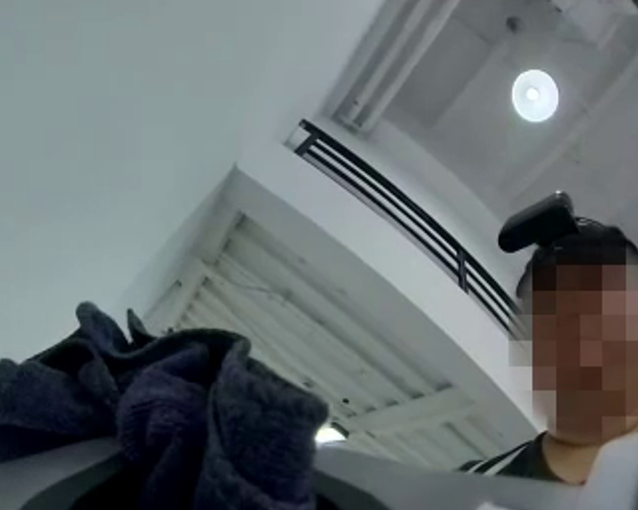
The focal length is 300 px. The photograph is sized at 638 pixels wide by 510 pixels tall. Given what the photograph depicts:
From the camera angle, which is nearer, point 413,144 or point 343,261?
point 343,261

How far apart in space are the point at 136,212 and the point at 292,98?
4.002 feet

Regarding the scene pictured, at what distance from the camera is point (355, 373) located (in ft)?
7.805

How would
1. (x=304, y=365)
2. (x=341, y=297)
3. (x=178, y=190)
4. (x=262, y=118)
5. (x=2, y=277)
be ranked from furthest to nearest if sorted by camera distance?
(x=304, y=365), (x=341, y=297), (x=262, y=118), (x=178, y=190), (x=2, y=277)

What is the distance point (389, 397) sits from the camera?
2404 millimetres

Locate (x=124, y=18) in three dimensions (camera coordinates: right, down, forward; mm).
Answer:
(-231, -343, 304)

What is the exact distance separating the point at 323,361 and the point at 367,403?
23.12 inches

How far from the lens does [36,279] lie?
42.7 cm

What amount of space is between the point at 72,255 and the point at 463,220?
4067mm

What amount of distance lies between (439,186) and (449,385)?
7.705 feet

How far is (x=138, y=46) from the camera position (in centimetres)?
36.7

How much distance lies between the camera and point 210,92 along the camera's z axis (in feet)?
2.318

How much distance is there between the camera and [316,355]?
2401 mm

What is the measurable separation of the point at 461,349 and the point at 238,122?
1.539 meters

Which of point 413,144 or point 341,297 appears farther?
point 413,144

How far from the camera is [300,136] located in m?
2.499

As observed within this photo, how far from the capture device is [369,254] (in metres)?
1.555

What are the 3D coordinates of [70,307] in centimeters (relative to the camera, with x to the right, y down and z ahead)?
(-68.0, 14.4, 63.8)

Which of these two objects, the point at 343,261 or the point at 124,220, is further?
the point at 343,261

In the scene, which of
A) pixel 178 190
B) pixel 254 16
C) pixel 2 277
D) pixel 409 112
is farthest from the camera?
pixel 409 112

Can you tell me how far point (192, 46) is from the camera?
19.86 inches

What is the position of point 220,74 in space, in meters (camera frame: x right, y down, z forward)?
(-0.217, -0.468, 0.693)

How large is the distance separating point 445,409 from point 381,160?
246.6cm
